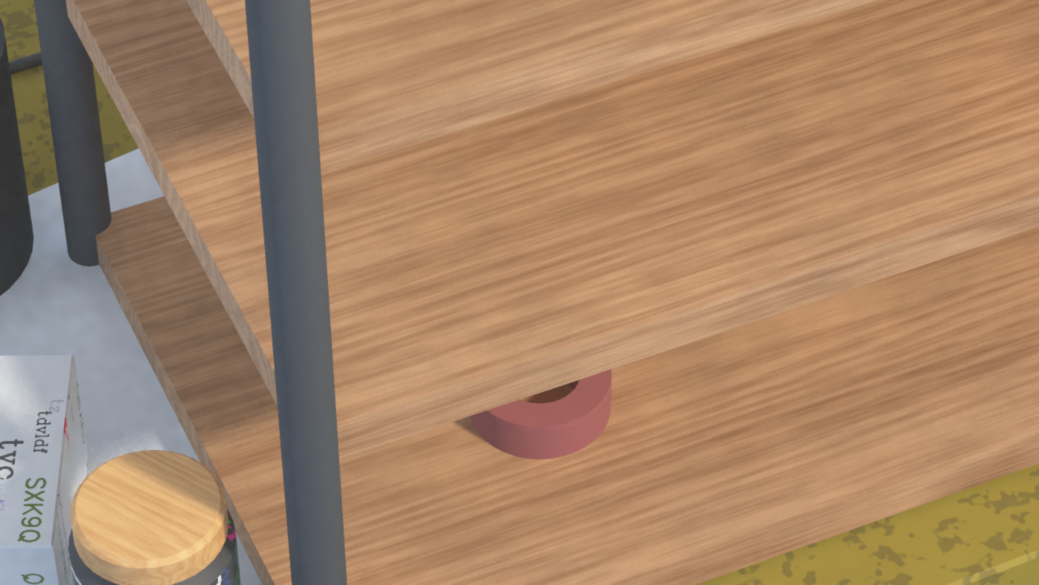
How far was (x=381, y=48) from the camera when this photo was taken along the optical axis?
3.986 ft

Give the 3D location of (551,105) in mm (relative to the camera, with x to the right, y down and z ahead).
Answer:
(12, -70, 1399)

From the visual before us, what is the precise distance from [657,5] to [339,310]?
0.178 metres

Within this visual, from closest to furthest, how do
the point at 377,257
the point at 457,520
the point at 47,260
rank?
the point at 377,257
the point at 457,520
the point at 47,260

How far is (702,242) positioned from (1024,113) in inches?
5.48

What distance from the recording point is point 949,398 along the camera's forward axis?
1.483 m

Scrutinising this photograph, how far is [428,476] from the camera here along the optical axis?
1.457 m

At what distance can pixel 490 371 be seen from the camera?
4.283ft

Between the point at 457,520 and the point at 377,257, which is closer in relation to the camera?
the point at 377,257

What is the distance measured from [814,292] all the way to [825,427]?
0.445ft

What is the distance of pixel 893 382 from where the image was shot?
1.490 m

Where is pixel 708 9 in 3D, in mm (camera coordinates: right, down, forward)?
(62, -93, 1227)

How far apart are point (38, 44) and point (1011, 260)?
1.463 ft

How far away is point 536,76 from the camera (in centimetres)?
121.2

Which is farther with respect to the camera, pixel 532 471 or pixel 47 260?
pixel 47 260

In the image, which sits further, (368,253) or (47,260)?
(47,260)

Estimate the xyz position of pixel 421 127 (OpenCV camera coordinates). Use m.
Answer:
(-0.032, -0.053, 1.206)

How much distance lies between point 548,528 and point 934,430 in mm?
160

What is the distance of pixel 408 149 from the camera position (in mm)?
1383

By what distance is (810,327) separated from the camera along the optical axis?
4.956ft

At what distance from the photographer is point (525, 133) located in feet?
4.556

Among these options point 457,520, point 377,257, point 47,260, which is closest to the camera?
point 377,257

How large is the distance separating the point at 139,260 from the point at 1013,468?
0.367m
